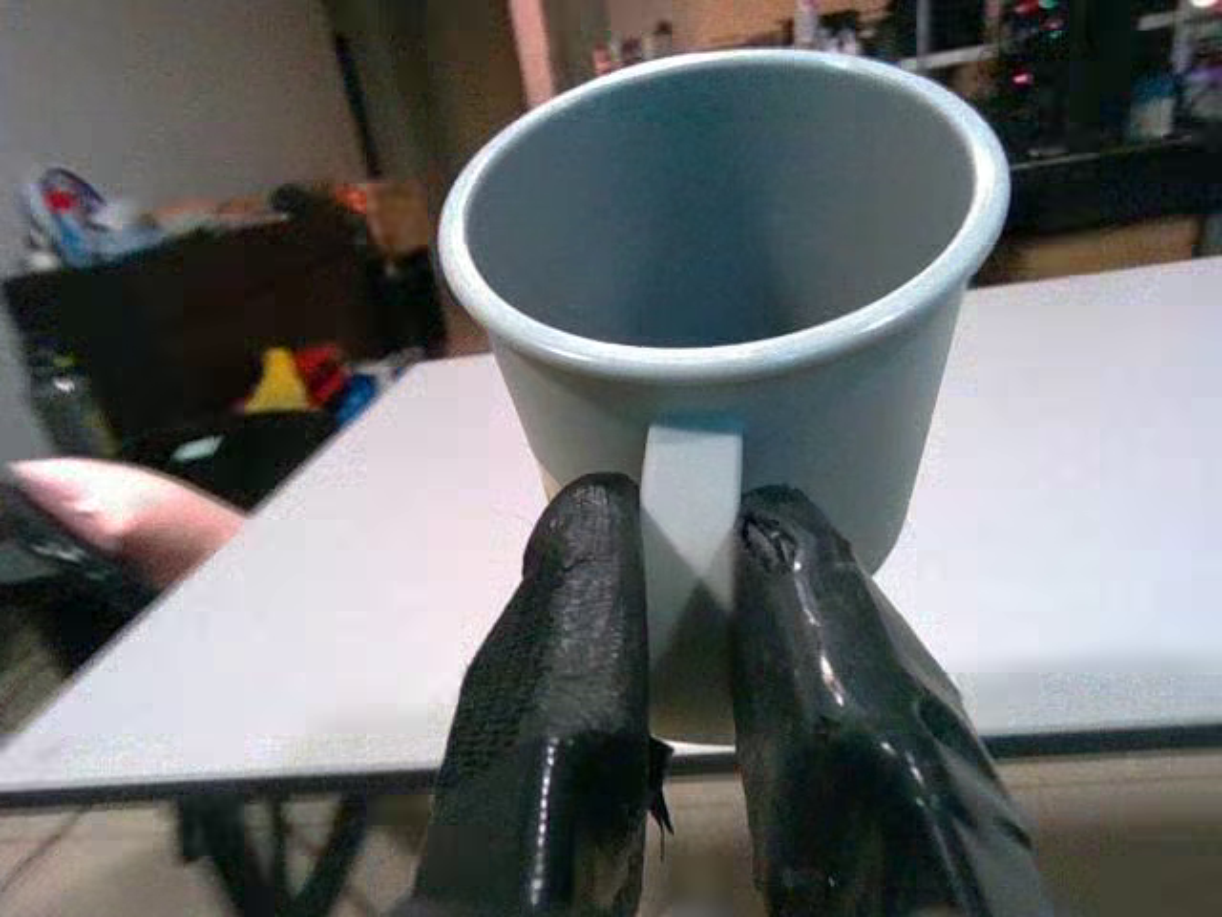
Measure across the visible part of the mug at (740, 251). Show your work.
Real span ≈ 9.3 cm
Edge pixels: (653, 61), (884, 562)
Span in the image = √((884 - 653)² + (562 - 61)²) = 552 px
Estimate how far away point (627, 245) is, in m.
0.149
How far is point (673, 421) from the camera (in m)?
0.091
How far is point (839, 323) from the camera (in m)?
0.085
